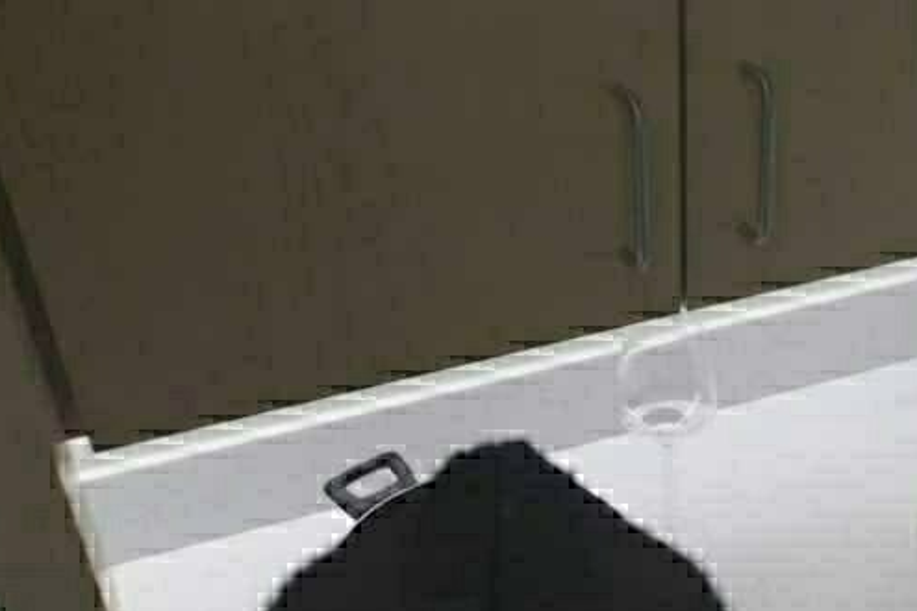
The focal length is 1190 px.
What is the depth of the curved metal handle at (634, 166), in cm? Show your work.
Physical size ≈ 10.5 cm
Edge pixels: (628, 88), (642, 271)
Size in pixels = √((642 − 628)² + (271 − 88)²) = 184 px
Depth = focal length × physical size / size in pixels = 1190 × 10.5 / 184 = 67.9 cm
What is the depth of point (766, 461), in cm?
108.9
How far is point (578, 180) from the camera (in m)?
0.656
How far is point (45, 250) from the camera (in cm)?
58.2
